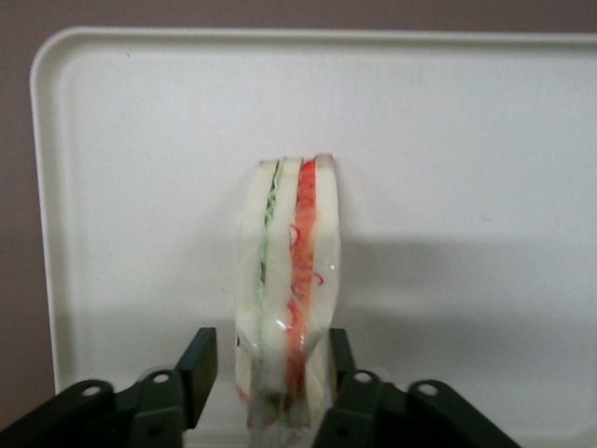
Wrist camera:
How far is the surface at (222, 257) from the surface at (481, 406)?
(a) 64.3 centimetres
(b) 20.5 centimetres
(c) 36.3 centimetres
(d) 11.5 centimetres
(b)
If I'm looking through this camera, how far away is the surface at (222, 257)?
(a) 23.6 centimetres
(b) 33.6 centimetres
(a)
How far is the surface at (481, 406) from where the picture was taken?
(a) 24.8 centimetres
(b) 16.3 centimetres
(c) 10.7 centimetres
(a)
